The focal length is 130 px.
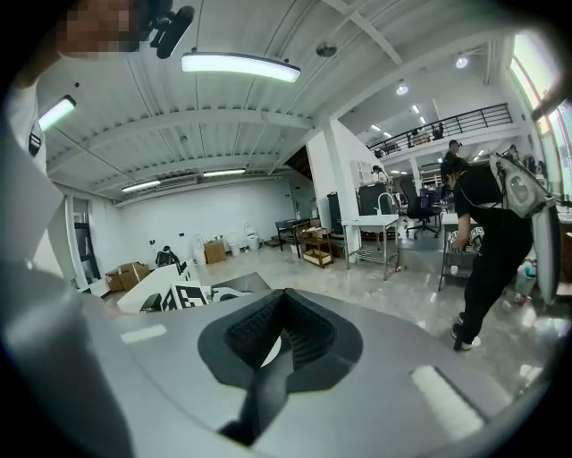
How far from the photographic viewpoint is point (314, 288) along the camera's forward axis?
72.70 inches

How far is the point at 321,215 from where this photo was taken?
10.377 feet

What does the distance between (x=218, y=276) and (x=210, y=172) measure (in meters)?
2.787

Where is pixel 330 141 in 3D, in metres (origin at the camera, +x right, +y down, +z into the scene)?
(0.807, -1.501, 2.161)

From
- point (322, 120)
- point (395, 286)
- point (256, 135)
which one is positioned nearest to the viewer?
point (395, 286)

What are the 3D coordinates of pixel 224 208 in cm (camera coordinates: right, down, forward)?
(-228.5, -60.1, 482.6)

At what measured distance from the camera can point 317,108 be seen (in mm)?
2101

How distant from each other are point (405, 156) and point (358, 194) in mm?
5293

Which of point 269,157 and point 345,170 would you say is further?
point 269,157

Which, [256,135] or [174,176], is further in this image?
[174,176]

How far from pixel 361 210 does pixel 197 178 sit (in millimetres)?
4922

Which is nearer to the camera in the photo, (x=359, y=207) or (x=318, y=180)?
(x=359, y=207)

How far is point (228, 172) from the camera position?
3604 mm

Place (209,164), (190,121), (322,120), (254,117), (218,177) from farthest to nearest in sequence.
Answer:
1. (218,177)
2. (209,164)
3. (322,120)
4. (254,117)
5. (190,121)

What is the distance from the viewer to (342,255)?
2.580 metres

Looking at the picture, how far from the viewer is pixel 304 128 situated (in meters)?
2.391

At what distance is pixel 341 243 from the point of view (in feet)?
8.533

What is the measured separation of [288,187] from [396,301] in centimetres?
544.6

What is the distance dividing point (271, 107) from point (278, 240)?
13.681ft

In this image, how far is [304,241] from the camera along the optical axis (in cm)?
292.0

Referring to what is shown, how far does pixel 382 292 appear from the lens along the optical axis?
133.3 centimetres

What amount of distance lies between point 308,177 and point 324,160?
1557 millimetres

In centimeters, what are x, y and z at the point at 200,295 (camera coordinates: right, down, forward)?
(-16.4, 13.7, 22.0)
